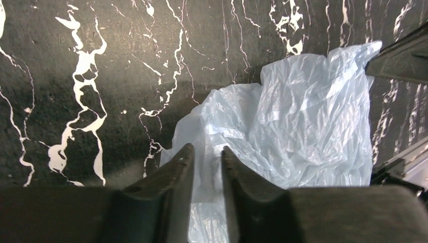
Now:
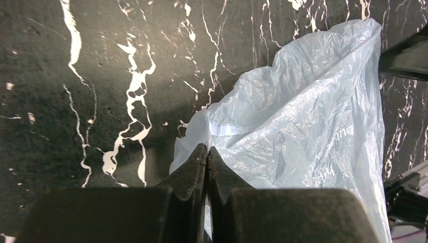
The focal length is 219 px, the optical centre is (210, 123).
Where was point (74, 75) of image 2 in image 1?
[0, 54]
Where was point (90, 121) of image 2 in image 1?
[28, 110]
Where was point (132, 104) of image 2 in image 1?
[81, 89]
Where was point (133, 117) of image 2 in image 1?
[83, 105]
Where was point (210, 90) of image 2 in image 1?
[175, 73]
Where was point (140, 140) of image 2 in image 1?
[94, 131]
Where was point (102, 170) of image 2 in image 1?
[49, 167]
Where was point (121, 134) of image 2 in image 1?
[69, 125]
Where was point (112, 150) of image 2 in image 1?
[60, 143]
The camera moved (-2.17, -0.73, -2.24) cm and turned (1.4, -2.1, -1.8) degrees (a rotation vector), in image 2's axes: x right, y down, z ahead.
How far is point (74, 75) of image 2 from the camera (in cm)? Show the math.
Same point in image 1: (0, 54)
Lens distortion: small
With the camera's turn undone = (0, 54) rotated by (-1.4, 2.1, 1.8) degrees = (18, 56)
Disparity in x = 18 − 74 = -56 px
Pixels from centre = 18 − 210 = -192 px
Depth = (focal length × move right − pixels from centre × move ahead) ÷ disparity = (219 × (-2.17) − (-192) × (-2.24)) ÷ (-56) = (-475.23 − 430.08) ÷ (-56) = -905.31 ÷ (-56) = 16.2 cm
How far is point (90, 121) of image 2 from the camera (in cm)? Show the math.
Same point in image 1: (28, 110)
Lens distortion: small
With the camera's turn undone = (28, 110) rotated by (-1.4, 2.1, 1.8) degrees = (42, 110)
Disparity in x = 42 − 90 = -48 px
Pixels from centre = 42 − 210 = -168 px
Depth = (focal length × move right − pixels from centre × move ahead) ÷ disparity = (219 × (-2.17) − (-168) × (-2.24)) ÷ (-48) = (-475.23 − 376.32) ÷ (-48) = -851.55 ÷ (-48) = 17.7 cm
